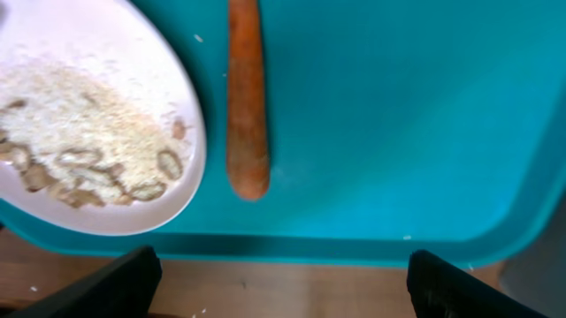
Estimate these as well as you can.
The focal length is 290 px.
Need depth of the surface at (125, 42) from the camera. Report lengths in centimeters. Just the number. 15.9
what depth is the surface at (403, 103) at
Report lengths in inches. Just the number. 6.8
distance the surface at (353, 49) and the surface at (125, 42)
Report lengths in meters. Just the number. 0.127
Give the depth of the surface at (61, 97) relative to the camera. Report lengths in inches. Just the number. 7.1
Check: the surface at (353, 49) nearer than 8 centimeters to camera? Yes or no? no
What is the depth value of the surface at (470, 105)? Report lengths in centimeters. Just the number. 17.0
